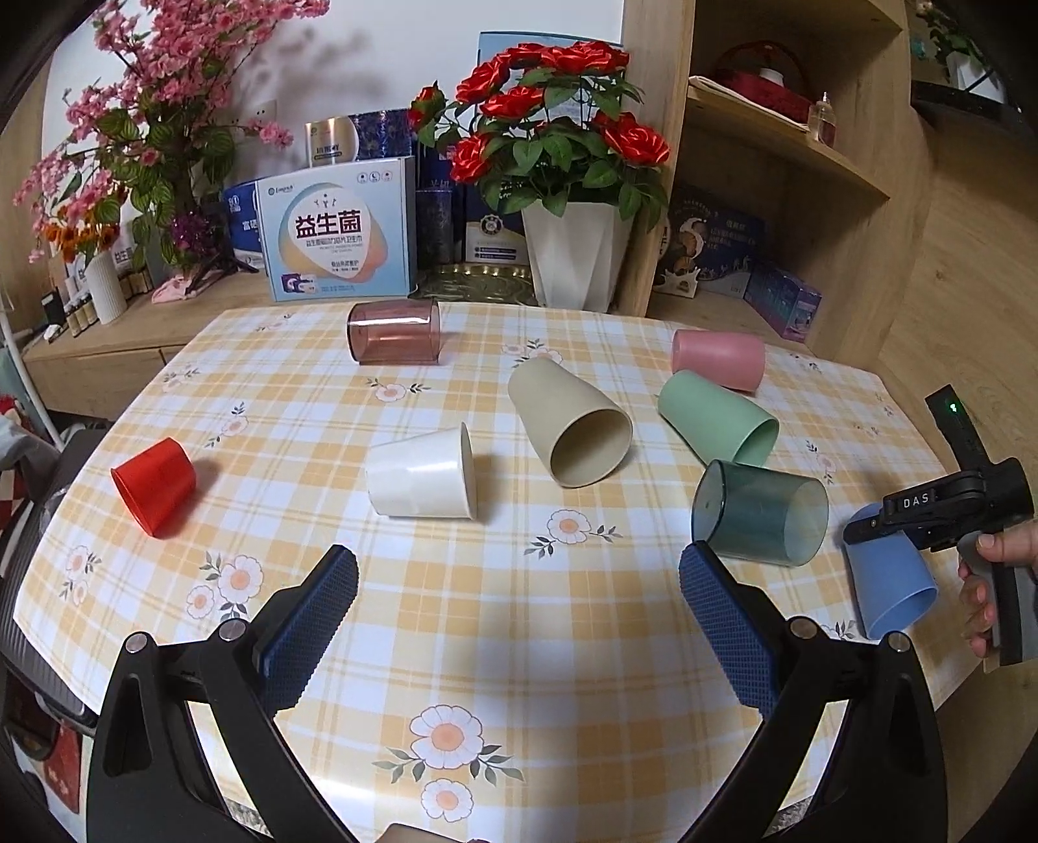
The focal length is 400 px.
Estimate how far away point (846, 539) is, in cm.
25.1
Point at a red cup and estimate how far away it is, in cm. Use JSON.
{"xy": [730, 361], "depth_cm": 39.9}
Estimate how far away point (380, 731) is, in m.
0.161
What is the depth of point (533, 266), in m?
0.570
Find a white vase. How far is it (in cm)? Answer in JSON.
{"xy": [578, 249], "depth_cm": 49.8}
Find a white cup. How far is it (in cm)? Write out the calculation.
Position in the image: (423, 475)
Edge pixels: (415, 437), (425, 517)
Size in pixels = sqrt((425 - 415)^2 + (517 - 437)^2) = 81 px
Real size: about 5.3 cm
Distance = focal length * real size / size in pixels = 400 * 5.3 / 81 = 26.2 cm
